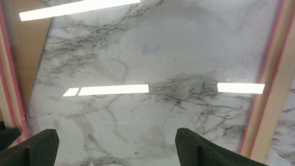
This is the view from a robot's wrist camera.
the pane @ <156, 109> side relative to gripper (left/right) = right
the pane @ <156, 109> depth (from camera) (m) = 0.257
